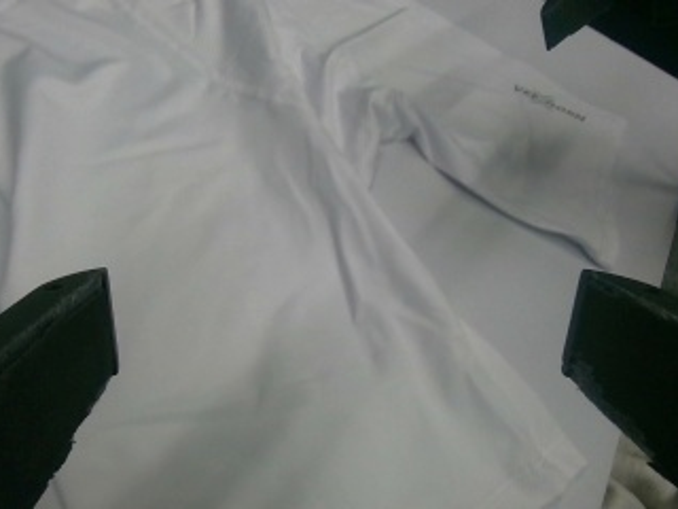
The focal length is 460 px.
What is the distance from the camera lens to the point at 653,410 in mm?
76

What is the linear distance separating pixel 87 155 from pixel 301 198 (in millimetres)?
112

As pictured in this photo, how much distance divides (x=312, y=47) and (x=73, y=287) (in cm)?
31.0

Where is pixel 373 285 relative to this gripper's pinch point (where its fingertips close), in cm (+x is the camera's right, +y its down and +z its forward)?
(1.8, 0.8, 12.4)

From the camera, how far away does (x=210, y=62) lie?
29.1 centimetres

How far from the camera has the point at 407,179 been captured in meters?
0.293

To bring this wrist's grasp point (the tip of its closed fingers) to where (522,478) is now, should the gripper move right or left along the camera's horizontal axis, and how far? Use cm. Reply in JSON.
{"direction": "right", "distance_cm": 8.0}

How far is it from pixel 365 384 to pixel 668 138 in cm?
40.7

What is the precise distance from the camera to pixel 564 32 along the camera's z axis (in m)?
0.263

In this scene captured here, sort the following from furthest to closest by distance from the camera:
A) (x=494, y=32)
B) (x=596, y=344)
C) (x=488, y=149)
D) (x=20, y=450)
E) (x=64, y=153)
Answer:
(x=494, y=32), (x=488, y=149), (x=64, y=153), (x=596, y=344), (x=20, y=450)

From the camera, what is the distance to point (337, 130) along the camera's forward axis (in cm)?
29.1

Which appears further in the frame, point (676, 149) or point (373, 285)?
point (676, 149)

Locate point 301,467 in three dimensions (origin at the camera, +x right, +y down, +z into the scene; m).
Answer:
(-0.015, 0.082, 0.177)

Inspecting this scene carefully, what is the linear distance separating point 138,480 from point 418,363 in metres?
0.129

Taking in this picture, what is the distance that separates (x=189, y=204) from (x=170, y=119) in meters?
0.061

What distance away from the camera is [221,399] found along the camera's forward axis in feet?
0.591

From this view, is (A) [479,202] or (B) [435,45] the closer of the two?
(A) [479,202]

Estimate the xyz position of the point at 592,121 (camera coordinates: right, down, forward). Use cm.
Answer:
(21.8, -11.5, 41.6)

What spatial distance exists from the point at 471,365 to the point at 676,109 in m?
0.424

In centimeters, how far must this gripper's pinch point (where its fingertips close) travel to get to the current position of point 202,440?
9.8

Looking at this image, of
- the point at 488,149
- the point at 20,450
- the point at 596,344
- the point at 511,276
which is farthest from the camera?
the point at 488,149

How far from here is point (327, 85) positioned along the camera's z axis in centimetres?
31.0

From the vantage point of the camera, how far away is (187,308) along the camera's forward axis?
0.196 metres

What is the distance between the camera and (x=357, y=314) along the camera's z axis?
0.735 feet

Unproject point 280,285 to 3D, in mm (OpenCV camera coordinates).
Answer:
(-28, 15, 219)

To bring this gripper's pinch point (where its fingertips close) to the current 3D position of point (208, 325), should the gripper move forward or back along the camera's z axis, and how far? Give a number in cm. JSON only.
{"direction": "forward", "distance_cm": 8.1}

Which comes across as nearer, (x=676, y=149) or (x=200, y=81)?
(x=200, y=81)
